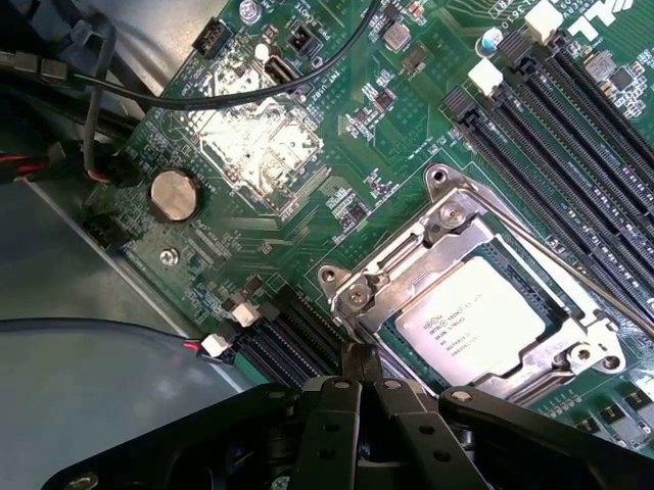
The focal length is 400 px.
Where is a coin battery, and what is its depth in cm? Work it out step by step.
Pixel: (174, 194)
Edge pixels: (174, 168), (174, 222)
Size in the image = 222 - 168 = 54 px
Actual size ≈ 2.1 cm
Distance from the camera = focal length · actual size / size in the image = 400 · 2.1 / 54 = 15.6 cm
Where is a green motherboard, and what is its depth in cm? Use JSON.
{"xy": [307, 61], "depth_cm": 14.2}
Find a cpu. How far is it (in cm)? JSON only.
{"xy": [471, 323], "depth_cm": 14.6}
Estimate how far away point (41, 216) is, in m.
0.162
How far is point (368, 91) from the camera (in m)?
0.140
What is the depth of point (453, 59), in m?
0.132
